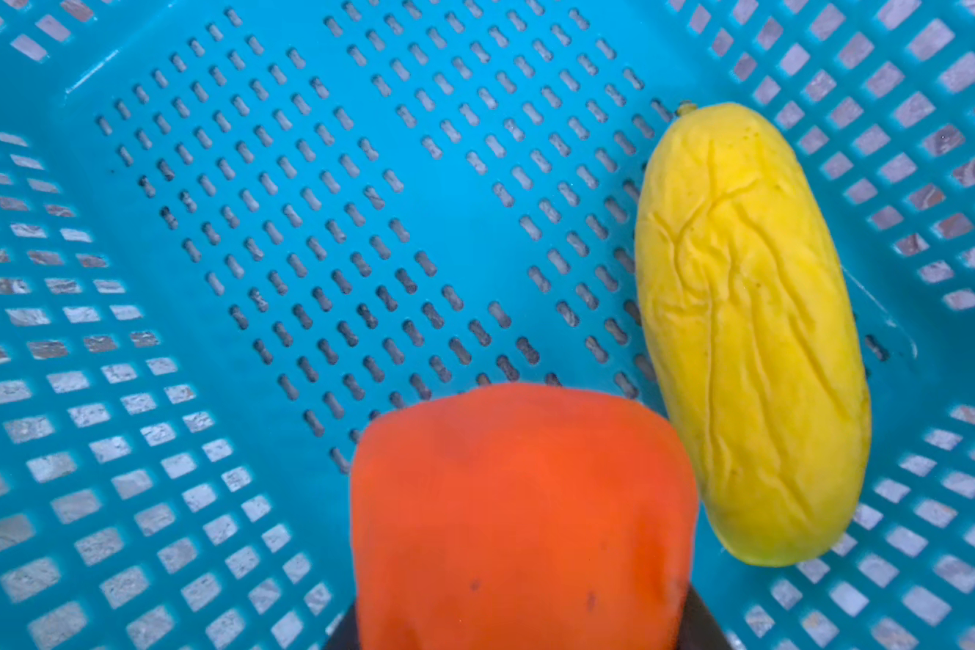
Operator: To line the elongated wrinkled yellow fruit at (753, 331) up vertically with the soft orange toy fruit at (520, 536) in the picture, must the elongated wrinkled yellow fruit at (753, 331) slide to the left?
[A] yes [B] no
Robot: A
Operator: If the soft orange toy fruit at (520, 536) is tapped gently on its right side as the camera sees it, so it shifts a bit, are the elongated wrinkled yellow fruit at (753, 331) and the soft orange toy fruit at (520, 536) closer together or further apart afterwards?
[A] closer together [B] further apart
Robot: B
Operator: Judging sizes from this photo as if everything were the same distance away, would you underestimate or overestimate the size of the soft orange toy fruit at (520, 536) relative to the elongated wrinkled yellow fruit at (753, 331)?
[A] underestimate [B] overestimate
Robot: B
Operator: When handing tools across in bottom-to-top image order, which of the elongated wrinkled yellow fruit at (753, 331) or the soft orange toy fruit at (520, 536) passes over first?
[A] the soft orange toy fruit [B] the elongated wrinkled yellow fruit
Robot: A
